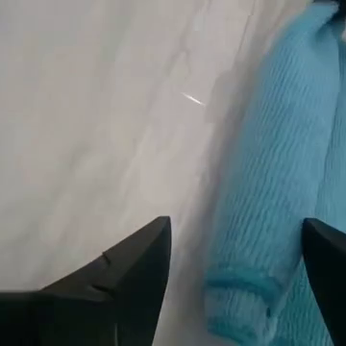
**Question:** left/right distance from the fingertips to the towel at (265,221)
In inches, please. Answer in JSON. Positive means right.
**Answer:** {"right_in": 0.4}

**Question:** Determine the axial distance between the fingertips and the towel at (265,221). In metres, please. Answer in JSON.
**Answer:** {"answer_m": 0.005}

